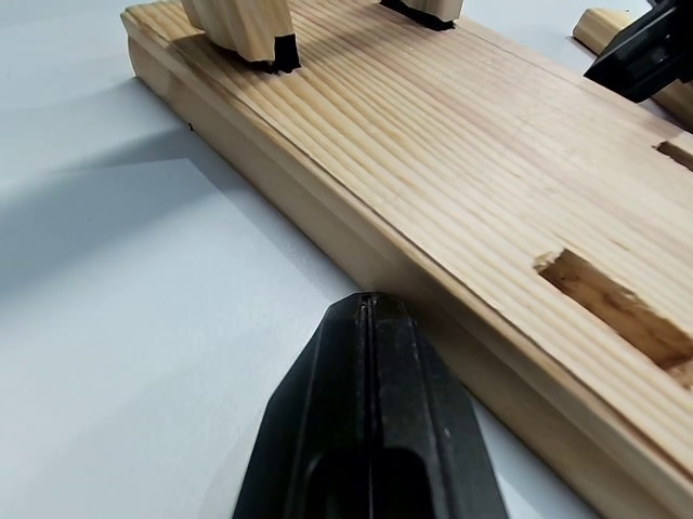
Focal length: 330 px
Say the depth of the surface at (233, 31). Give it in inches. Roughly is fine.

4 in

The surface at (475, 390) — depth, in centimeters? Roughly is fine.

8 cm

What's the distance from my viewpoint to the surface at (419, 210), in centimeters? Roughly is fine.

9 cm

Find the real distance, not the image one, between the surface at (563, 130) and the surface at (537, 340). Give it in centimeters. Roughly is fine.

9 cm

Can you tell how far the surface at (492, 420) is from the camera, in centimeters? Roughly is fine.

8 cm

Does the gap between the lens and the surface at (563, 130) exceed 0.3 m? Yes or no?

no

